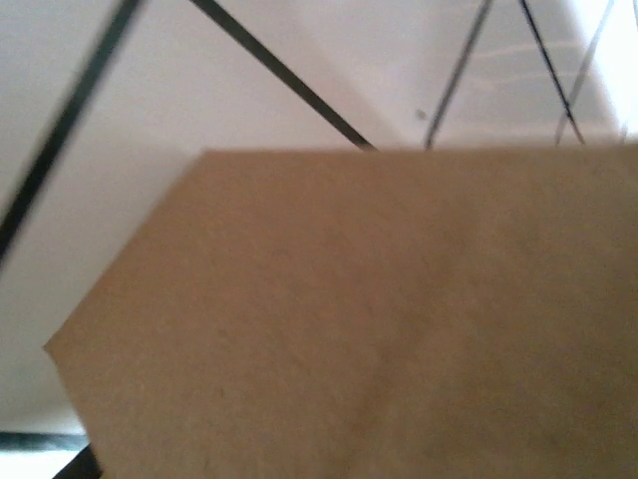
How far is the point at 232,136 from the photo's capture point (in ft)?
0.317

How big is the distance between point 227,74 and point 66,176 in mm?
42

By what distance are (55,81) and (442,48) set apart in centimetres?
12.1

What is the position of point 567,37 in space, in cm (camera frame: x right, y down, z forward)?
(12.8, -10.5, 20.0)

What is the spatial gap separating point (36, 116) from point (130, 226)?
2.6cm

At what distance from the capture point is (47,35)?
70 millimetres

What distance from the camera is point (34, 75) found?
7.0 centimetres

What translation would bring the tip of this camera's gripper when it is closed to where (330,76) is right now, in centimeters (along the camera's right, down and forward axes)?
(0.2, -8.1, 1.8)

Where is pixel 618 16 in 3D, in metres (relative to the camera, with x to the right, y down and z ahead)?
(0.181, -0.135, 0.236)

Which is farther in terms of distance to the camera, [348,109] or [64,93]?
[348,109]

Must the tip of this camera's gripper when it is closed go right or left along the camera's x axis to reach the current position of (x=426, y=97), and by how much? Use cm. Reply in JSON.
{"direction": "right", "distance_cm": 3.7}

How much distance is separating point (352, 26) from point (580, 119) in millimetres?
190

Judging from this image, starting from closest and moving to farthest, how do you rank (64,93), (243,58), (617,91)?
(64,93) → (243,58) → (617,91)

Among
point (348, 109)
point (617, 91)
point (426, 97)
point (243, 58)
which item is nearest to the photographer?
point (243, 58)

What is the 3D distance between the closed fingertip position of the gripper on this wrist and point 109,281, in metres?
0.053

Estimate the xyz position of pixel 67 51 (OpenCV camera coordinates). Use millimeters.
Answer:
(-46, -35, 72)

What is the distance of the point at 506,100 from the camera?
0.175 m

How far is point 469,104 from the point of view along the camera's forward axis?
157mm

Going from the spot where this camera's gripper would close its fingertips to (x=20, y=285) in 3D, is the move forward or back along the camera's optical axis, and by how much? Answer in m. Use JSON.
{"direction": "back", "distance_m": 0.019}

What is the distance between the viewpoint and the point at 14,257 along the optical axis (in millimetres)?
74

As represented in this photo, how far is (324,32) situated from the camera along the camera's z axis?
0.352ft

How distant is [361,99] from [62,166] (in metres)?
0.082

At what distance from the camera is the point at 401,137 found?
135 millimetres

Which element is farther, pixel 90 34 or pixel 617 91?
pixel 617 91

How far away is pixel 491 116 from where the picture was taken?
0.556 feet

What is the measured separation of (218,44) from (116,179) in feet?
0.126

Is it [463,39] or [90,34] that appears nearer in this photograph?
[90,34]
